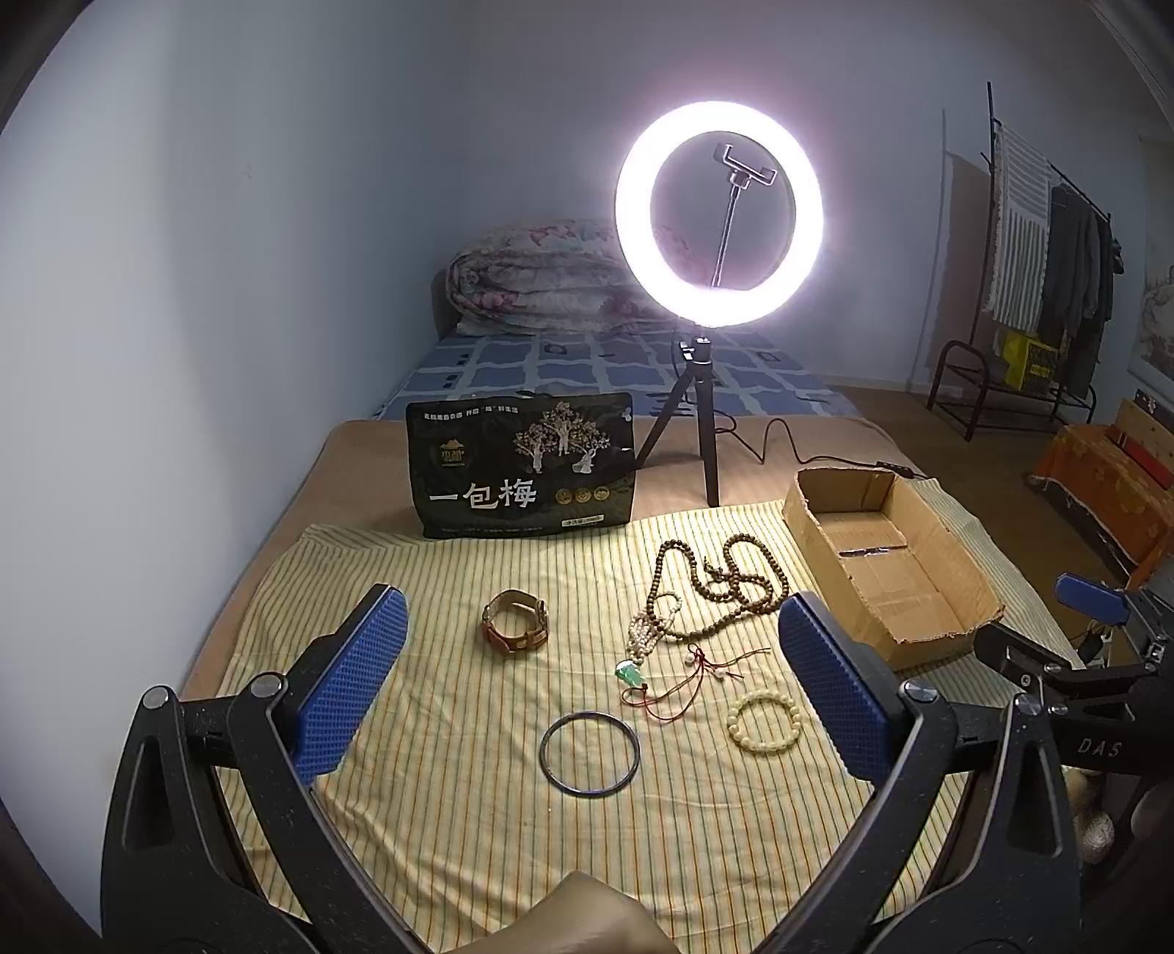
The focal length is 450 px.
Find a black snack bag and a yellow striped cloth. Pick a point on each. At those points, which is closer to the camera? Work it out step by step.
Black snack bag: at (521, 470), depth ≈ 45.8 cm
Yellow striped cloth: at (455, 770), depth ≈ 25.3 cm
Depths: 25.3 < 45.8
Answer: yellow striped cloth
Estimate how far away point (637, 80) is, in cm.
119.4
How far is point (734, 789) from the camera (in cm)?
24.0
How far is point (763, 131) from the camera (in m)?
0.357
